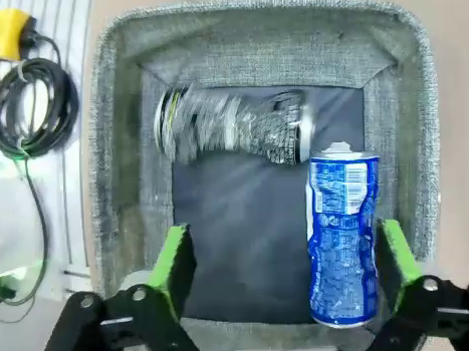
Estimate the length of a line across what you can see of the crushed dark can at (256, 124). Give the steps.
Real size ~ 13.1 cm
Edges: (154, 123), (313, 125)
Size in the image = sqrt((313 - 154)**2 + (125 - 123)**2) = 159 px
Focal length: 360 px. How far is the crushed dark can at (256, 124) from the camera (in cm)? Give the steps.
Depth = focal length * real size / size in the image = 360 * 13.1 / 159 = 29.7 cm
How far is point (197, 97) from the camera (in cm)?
28.8
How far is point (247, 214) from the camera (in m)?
0.290
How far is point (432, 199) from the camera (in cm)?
20.9
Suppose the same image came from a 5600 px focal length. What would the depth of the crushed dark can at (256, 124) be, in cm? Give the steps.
Depth = focal length * real size / size in the image = 5600 * 13.1 / 159 = 461.4 cm
